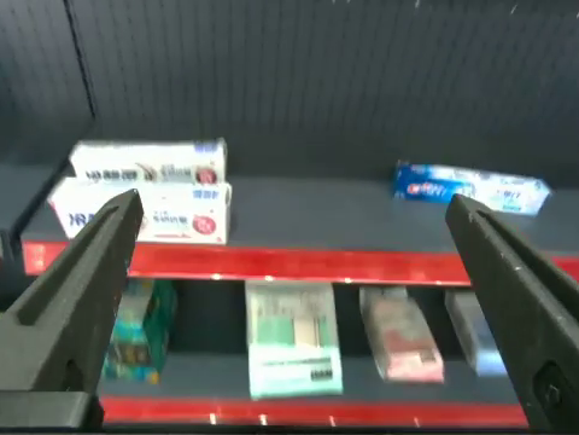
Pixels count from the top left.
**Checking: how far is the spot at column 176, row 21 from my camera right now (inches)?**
23.7 inches.

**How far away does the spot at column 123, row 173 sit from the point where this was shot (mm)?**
499 millimeters.

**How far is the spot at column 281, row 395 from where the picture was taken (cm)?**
75.4 centimeters.

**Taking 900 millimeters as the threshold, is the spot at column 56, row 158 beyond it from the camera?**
No.

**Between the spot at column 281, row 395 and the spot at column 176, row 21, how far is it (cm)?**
67.5 centimeters.

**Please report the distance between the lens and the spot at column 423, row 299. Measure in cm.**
97.0 centimeters.

